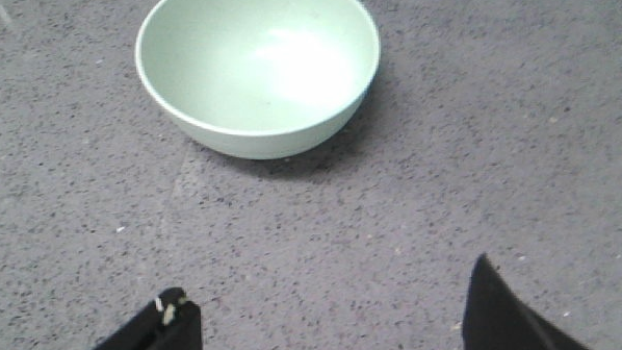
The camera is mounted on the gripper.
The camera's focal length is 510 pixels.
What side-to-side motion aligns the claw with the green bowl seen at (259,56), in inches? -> Looks like 1.8 inches left.
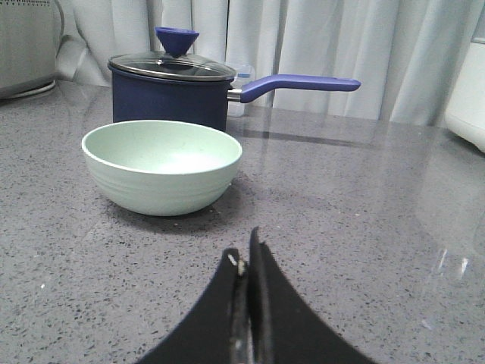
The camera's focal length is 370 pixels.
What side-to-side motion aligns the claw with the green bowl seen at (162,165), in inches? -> Looks like 3.3 inches left.
